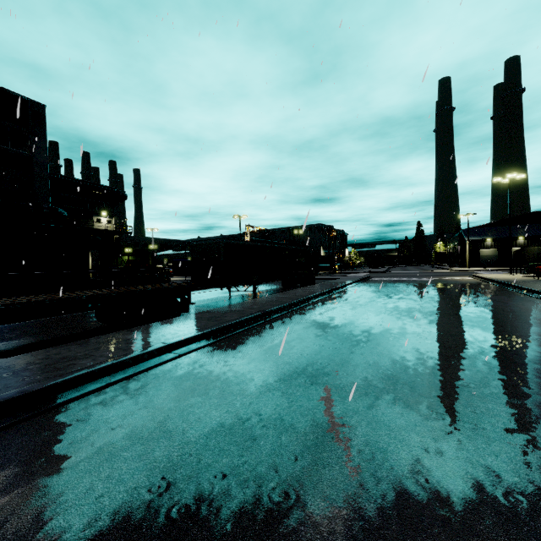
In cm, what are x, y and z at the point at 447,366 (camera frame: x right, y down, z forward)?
(360, 195, 550)

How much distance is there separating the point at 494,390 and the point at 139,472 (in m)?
5.33

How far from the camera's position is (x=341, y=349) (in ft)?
22.4

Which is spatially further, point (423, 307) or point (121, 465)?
point (423, 307)

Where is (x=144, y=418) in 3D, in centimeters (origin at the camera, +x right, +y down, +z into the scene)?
(-187, 218, 400)

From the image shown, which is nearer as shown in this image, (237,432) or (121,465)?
(121,465)

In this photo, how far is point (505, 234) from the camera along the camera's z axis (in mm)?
49875

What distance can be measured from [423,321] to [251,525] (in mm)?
9191

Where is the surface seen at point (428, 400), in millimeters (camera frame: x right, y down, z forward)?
(2465, 2018, 4207)

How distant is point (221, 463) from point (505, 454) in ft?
10.3

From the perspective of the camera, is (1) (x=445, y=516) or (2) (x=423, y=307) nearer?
(1) (x=445, y=516)

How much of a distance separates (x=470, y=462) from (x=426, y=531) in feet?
3.71

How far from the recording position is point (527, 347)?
6.44 m

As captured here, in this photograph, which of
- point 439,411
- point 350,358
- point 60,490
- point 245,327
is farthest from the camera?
point 245,327

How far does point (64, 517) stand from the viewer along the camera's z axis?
7.93 ft

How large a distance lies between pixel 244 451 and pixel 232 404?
45.3 inches

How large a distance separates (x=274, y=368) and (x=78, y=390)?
365 centimetres

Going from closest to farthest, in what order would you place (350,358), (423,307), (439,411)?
(439,411), (350,358), (423,307)

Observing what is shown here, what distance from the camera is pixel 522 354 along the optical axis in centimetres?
601

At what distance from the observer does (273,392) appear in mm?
4648

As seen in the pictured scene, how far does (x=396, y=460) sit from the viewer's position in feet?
9.73

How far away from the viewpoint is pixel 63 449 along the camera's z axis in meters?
3.36

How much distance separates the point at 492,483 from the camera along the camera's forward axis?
8.56 ft
